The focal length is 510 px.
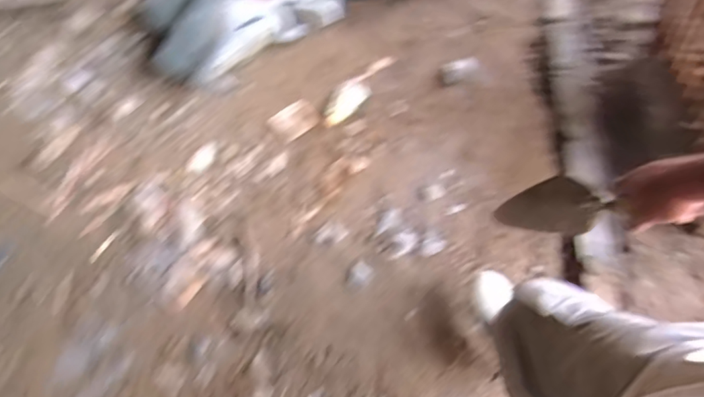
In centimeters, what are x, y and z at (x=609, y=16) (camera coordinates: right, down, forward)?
(89.8, -63.3, 176.1)

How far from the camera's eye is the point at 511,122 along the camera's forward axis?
5.067 feet

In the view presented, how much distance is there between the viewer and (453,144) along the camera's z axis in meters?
1.568

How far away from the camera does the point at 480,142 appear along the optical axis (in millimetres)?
1561

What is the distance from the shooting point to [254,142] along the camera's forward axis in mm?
1600

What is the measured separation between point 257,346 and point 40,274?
2.222 ft

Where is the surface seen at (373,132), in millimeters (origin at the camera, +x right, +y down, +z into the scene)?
(67, -206, 1576)

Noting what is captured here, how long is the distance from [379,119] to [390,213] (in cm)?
36.8

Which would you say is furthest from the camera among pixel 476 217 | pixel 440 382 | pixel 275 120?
pixel 275 120

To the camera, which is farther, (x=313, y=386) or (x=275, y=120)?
(x=275, y=120)

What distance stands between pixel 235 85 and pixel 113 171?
46.0 centimetres

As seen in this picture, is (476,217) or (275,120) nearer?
(476,217)

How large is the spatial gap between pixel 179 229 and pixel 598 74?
54.87 inches

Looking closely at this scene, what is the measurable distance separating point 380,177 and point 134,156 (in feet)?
2.499

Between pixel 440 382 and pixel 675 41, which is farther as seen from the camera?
pixel 675 41

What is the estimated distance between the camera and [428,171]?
4.888ft

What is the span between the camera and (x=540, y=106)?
1547mm

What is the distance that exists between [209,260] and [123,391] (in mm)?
392

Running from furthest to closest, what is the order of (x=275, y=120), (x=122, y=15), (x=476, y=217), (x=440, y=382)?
(x=122, y=15)
(x=275, y=120)
(x=476, y=217)
(x=440, y=382)

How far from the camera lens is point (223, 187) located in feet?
5.005

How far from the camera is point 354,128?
157.6 centimetres

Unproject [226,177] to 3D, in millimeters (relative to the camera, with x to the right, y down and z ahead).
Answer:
(-379, -62, 1535)

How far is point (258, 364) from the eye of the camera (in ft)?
4.375
